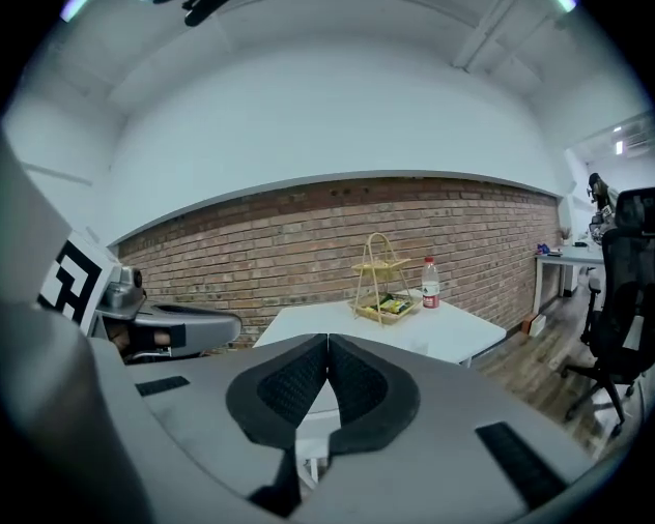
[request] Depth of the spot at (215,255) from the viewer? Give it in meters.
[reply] I'd say 0.868 m.
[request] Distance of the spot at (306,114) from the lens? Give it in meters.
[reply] Its depth is about 0.679 m.
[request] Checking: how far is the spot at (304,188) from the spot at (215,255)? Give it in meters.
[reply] It comes to 0.688 m.
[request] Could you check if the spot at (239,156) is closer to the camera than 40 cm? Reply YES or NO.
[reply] NO
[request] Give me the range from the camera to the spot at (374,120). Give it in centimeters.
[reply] Roughly 67.7 cm from the viewpoint.
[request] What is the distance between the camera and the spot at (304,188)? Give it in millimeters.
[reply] It's about 837 mm away.
